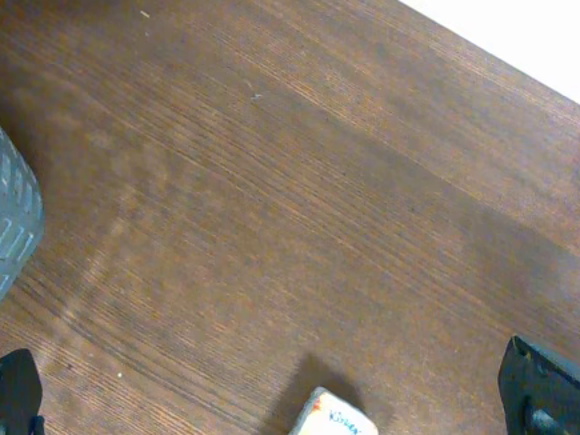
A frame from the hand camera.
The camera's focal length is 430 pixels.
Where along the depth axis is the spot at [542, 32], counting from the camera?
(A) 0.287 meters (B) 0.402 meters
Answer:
B
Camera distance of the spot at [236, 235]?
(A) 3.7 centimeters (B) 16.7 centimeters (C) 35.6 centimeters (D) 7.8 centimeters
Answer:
C
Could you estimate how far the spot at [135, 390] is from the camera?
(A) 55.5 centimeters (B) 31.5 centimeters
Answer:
B
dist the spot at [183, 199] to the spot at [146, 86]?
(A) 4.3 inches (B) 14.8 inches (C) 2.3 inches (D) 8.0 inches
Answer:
A
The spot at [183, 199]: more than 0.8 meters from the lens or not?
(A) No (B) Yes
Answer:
A
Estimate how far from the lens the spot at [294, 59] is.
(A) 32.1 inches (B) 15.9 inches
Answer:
B
